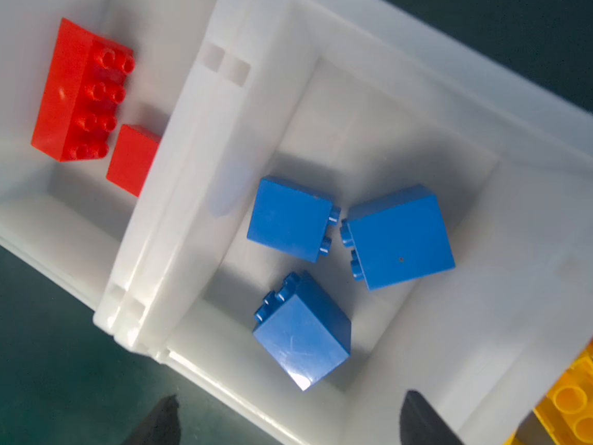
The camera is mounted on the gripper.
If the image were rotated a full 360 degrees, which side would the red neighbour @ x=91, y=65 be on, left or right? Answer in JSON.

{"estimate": "left"}

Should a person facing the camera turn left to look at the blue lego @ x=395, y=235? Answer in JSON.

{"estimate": "yes"}

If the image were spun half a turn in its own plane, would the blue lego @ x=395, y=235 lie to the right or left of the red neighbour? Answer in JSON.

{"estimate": "left"}

